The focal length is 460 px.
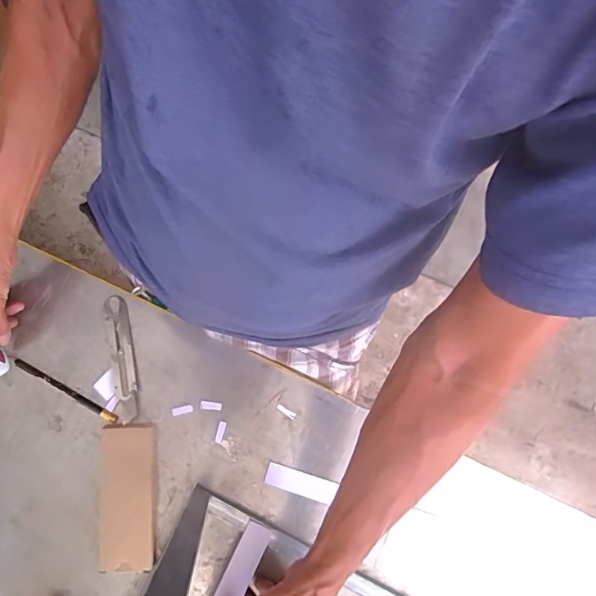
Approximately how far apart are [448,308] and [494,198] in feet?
0.296

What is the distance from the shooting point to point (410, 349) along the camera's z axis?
37.8 centimetres

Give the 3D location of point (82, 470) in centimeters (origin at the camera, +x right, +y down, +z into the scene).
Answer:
(-25.6, 20.6, 48.8)

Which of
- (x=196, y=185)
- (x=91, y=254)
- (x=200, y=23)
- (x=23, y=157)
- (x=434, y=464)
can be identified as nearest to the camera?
(x=200, y=23)

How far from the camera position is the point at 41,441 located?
1.595ft

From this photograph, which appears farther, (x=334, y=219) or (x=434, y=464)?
(x=434, y=464)

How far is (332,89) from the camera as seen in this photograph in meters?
0.229

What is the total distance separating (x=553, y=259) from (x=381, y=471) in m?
0.205

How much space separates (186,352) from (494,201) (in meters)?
0.391

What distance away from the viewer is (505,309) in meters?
0.289

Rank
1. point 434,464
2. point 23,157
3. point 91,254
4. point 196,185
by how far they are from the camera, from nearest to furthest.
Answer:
1. point 196,185
2. point 434,464
3. point 23,157
4. point 91,254

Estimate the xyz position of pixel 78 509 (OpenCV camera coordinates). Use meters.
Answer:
(-0.253, 0.246, 0.469)

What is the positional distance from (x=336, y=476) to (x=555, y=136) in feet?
1.371

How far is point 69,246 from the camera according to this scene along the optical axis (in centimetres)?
131.4

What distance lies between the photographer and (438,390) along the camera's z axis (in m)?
0.356

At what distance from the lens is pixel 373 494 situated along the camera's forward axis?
0.376 meters

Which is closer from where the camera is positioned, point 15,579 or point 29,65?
point 29,65

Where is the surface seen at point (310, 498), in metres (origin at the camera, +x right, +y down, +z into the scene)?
(0.011, 0.235, 0.519)

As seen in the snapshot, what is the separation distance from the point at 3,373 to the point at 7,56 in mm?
343

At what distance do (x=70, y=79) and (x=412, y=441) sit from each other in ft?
1.435

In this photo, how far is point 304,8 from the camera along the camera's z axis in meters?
0.199

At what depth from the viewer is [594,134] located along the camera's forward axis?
0.226 m

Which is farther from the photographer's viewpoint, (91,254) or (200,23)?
(91,254)
